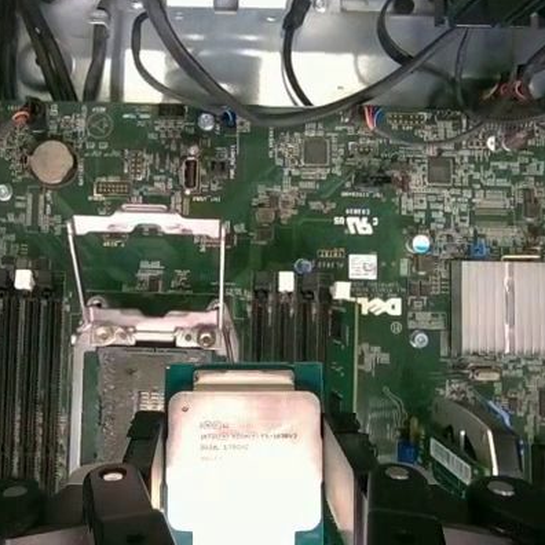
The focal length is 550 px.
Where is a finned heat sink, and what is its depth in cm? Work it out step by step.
Position in the image: (504, 304)
Edges: (505, 355), (506, 262)
Size in the image = √((506 - 505)² + (355 - 262)²) = 93 px
Real size ≈ 4.1 cm
Depth = focal length × real size / size in the image = 550 × 4.1 / 93 = 24.2 cm
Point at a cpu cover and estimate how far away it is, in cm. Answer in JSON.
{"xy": [172, 223], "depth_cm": 24.8}
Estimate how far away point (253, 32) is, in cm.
27.4
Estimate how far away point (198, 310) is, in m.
0.25
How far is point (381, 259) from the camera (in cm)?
25.2
